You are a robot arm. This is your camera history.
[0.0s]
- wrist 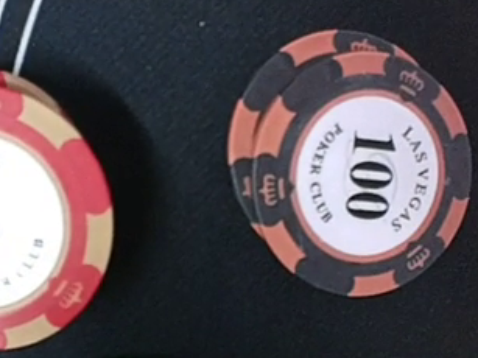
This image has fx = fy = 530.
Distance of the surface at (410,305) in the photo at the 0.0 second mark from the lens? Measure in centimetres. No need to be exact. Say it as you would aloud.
Ten centimetres.
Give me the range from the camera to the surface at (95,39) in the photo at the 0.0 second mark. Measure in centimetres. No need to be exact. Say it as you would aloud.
Eight centimetres.
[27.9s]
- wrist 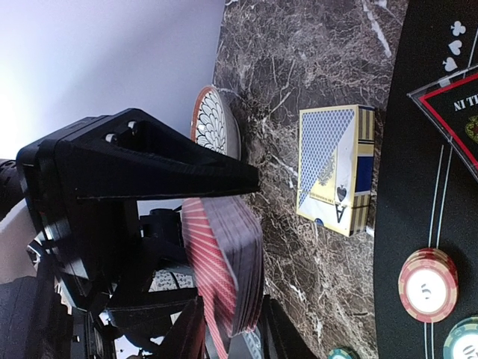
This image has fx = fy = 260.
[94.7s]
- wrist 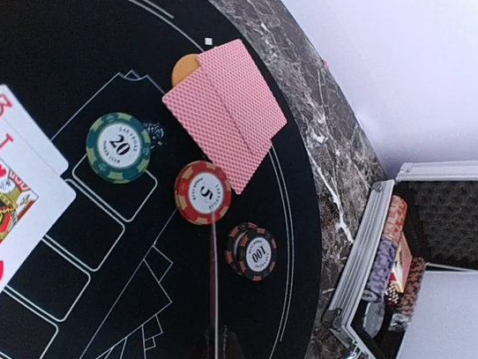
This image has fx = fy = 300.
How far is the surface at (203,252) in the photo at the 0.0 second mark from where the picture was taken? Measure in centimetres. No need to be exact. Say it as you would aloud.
Nine centimetres.
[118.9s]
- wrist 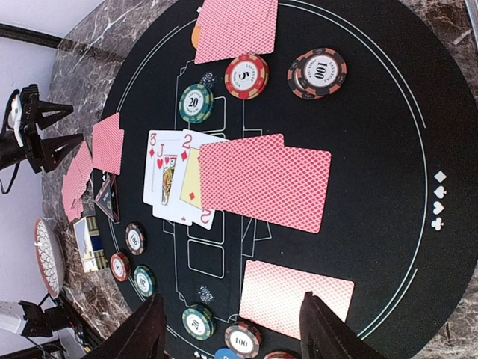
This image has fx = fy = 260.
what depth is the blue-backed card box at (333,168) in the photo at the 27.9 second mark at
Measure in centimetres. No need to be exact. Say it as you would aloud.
Seventeen centimetres.
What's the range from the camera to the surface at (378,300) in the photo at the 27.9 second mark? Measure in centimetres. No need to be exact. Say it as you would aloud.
Fifteen centimetres.
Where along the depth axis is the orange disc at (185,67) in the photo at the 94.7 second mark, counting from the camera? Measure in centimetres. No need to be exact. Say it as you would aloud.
Twenty centimetres.
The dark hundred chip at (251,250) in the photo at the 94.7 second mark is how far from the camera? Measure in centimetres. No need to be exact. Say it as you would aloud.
Twenty-two centimetres.
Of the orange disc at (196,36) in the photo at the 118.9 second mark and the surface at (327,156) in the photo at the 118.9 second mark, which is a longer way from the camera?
The orange disc at (196,36) in the photo at the 118.9 second mark.
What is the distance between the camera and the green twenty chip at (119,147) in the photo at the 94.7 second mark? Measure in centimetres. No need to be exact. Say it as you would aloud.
Sixteen centimetres.
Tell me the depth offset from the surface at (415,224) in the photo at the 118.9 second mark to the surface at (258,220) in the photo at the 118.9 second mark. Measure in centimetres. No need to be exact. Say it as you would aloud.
Seven centimetres.
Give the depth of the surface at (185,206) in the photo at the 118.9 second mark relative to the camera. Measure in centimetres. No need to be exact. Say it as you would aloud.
Twenty-six centimetres.
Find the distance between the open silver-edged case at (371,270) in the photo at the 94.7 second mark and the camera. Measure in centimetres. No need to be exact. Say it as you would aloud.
Thirty centimetres.
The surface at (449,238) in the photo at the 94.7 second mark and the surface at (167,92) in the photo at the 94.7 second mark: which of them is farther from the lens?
The surface at (449,238) in the photo at the 94.7 second mark.
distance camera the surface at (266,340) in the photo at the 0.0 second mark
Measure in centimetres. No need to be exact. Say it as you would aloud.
Nine centimetres.
